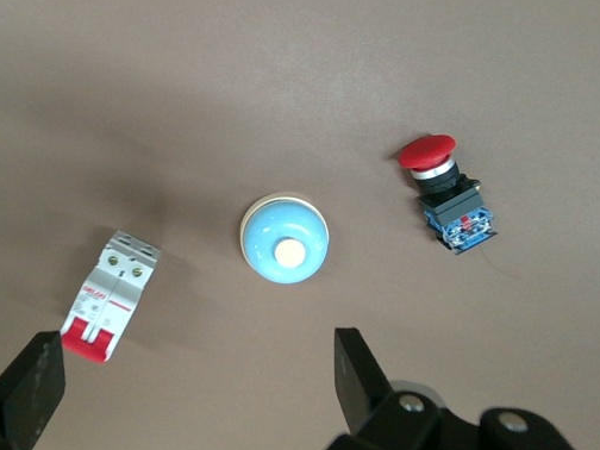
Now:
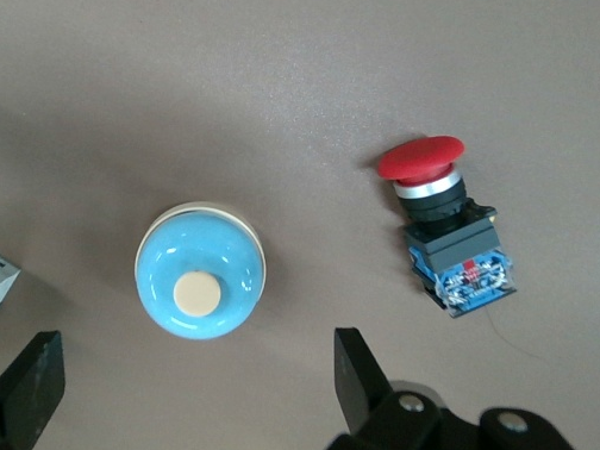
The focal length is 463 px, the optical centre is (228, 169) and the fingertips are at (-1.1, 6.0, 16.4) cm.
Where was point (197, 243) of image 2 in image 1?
[284, 221]
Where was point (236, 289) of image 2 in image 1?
[312, 249]
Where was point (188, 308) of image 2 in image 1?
[285, 263]
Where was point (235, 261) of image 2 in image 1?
[310, 230]
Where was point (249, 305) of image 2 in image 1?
[321, 258]
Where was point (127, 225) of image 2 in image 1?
[230, 213]
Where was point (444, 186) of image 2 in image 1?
[444, 169]
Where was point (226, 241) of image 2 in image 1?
[303, 218]
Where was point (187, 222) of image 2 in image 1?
[275, 208]
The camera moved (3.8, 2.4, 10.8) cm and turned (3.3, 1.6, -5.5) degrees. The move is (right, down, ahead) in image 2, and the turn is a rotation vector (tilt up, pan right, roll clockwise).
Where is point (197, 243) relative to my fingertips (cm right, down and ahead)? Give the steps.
Match in image 1: (284, 221)
Lens distortion: small
With the camera's turn undone = (284, 221) rotated by (-3.3, -1.6, 5.5) degrees = (265, 253)
Parallax in x = 265 - 197 = 68 px
Pixels from centre = 265 - 228 = 37 px
Depth = (focal length · move right - pixels from centre · move ahead) / parallax = (463 · 3.8 - 37 · 10.8) / 68 = (1759.4 - 399.6) / 68 = 1359.8 / 68 = 20.0 cm
Right of the camera = (x - centre x) · depth / focal length = (197 - 228) · 20.0 / 463 = -1.3 cm
Down from the camera = (y - centre y) · depth / focal length = (243 - 169) · 20.0 / 463 = 3.2 cm
Offset = (right, down, depth) - fingertips = (-1.3, 3.2, 20.0) - (-1.1, 6.0, 16.4) = (-0.2, -2.8, 3.6) cm
Between the fingers? no
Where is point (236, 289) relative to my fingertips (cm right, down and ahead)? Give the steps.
Match in image 1: (312, 249)
Lens distortion: small
With the camera's turn undone = (312, 249) rotated by (-3.3, -1.6, 5.5) degrees = (290, 283)
Parallax in x = 290 - 236 = 54 px
Pixels from centre = 290 - 228 = 62 px
Depth = (focal length · move right - pixels from centre · move ahead) / parallax = (463 · 3.8 - 62 · 10.8) / 54 = (1759.4 - 669.6) / 54 = 1089.8 / 54 = 20.2 cm
Right of the camera = (x - centre x) · depth / focal length = (236 - 228) · 20.2 / 463 = 0.3 cm
Down from the camera = (y - centre y) · depth / focal length = (289 - 169) · 20.2 / 463 = 5.2 cm
Offset = (right, down, depth) - fingertips = (0.3, 5.2, 20.2) - (-1.1, 6.0, 16.4) = (1.4, -0.8, 3.8) cm
Between the fingers? no
